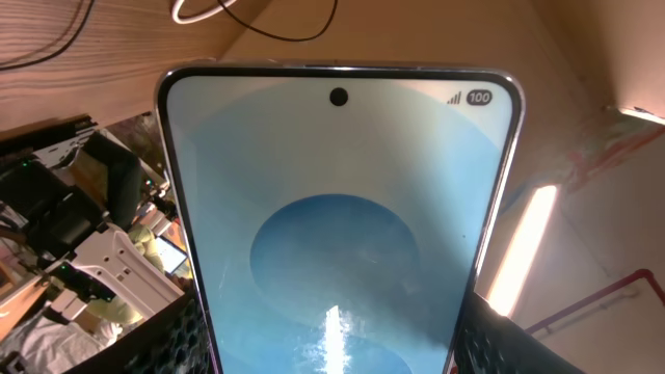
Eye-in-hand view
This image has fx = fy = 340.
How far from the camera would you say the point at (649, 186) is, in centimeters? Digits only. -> 229.2
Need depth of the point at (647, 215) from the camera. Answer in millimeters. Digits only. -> 2259
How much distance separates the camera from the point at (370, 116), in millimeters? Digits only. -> 63
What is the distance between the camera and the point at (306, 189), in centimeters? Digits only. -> 7.0
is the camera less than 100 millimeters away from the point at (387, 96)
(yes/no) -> Yes
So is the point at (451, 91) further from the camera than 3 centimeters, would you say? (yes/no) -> Yes
